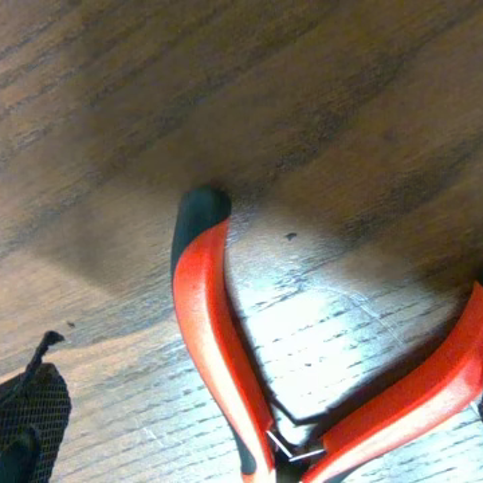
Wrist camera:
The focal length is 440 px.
What distance along the pointing axis separates the jaws from the pliers located at (438, 389)? Measure in inches. Use a full sentence.
Along the gripper's pointing direction, the pliers located at (438, 389) lie ahead of the fingertips by 0.3 inches.
Estimate how far the pliers located at (438, 389) sits to the left or right of the gripper tips. Measure in inches. Use a full sentence.
Compared with the fingertips, the pliers located at (438, 389) sit off to the side by 1.6 inches right.
